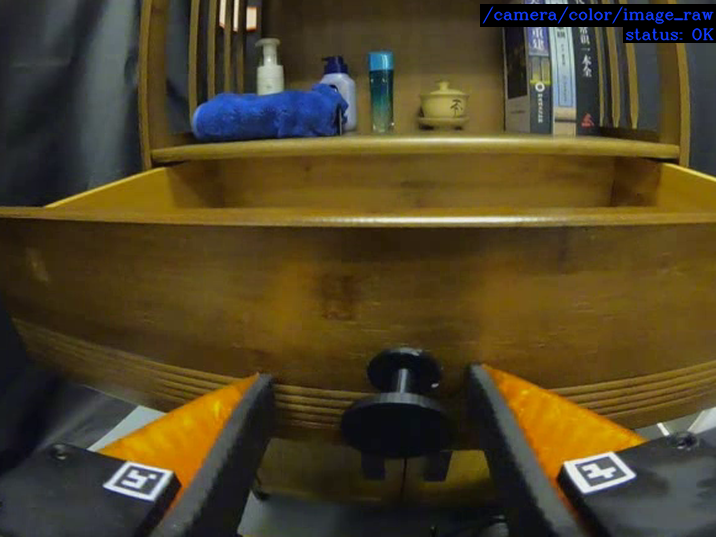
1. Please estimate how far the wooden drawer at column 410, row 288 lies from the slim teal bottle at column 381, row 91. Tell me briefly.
Approximately 21.4 inches.
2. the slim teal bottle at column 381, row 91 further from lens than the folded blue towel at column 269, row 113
yes
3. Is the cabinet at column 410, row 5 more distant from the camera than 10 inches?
yes
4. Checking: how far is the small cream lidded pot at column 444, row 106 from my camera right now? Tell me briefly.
Roughly 22.4 inches from the viewpoint.
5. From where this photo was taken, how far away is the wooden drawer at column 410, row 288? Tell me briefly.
Approximately 5.9 inches.
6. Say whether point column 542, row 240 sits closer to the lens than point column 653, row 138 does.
yes
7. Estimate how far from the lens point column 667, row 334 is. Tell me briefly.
Close to 5.7 inches.
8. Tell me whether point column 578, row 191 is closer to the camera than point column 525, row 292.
no
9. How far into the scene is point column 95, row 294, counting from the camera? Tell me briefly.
Somewhere near 7.1 inches.
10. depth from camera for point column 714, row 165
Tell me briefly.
Approximately 34.9 inches.
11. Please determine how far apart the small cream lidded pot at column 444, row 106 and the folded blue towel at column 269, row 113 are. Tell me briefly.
11.8 inches or so.
